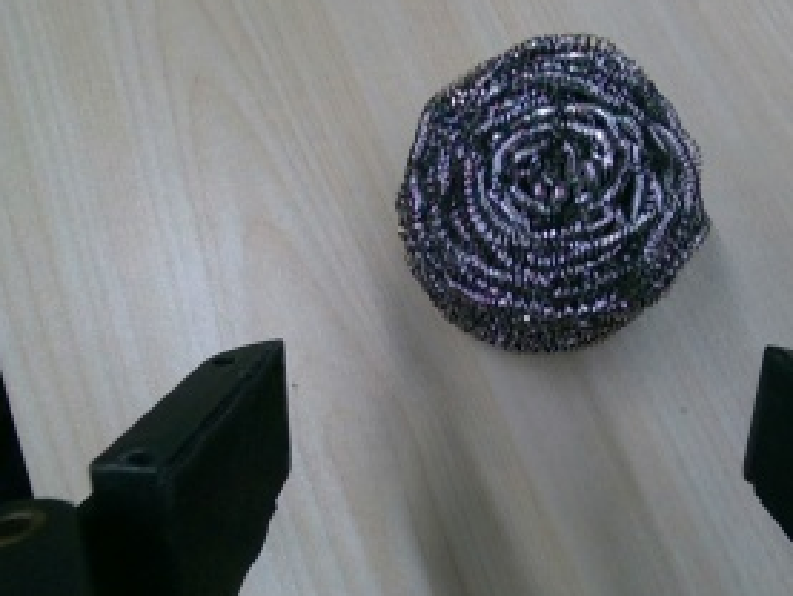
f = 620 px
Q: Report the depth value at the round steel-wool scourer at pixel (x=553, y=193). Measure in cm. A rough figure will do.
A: 11 cm
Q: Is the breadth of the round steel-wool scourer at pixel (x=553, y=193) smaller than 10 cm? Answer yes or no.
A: Yes
